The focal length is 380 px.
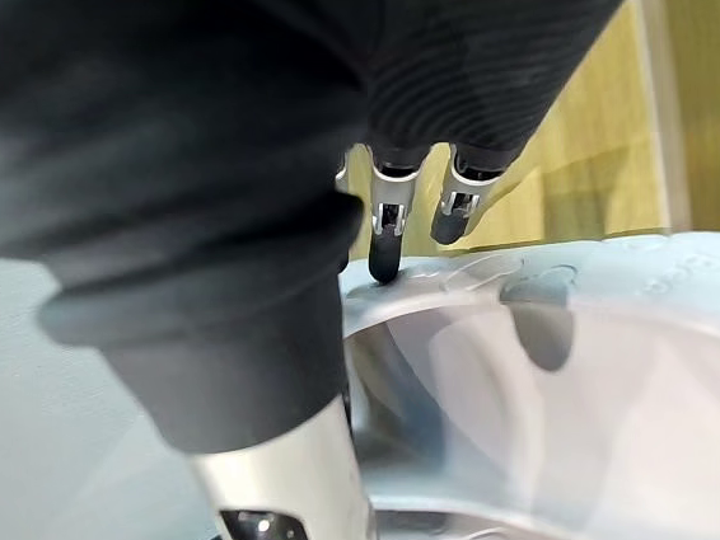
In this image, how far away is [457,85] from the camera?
2.70 inches

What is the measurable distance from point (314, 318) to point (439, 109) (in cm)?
4.9

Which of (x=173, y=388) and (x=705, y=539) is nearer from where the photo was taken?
(x=173, y=388)

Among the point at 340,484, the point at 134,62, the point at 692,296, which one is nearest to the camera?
the point at 134,62

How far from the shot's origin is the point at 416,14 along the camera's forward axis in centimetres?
5.2

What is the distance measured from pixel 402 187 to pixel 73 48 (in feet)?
0.340

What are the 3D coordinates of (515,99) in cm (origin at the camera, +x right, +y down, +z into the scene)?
(2.9, -3.2, 7.3)

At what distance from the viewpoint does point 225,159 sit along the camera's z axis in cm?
4.1

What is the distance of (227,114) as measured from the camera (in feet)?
0.132

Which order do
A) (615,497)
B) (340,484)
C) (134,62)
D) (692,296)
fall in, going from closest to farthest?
1. (134,62)
2. (340,484)
3. (692,296)
4. (615,497)

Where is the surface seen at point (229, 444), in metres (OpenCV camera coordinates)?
(-0.019, 0.025, 0.053)

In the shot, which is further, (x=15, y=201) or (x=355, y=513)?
(x=355, y=513)

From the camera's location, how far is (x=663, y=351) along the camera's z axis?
0.344 ft

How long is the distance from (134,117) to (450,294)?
0.110 m

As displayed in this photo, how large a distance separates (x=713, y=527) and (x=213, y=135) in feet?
0.519

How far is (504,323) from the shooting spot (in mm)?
130

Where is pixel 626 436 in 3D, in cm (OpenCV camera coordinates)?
(8.2, 5.1, 11.4)

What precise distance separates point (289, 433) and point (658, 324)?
0.340ft

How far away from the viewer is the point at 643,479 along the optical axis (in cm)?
11.3

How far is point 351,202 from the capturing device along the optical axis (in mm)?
58

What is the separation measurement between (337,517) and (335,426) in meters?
0.017

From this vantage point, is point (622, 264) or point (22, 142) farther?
point (622, 264)

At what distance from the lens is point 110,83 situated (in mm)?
35
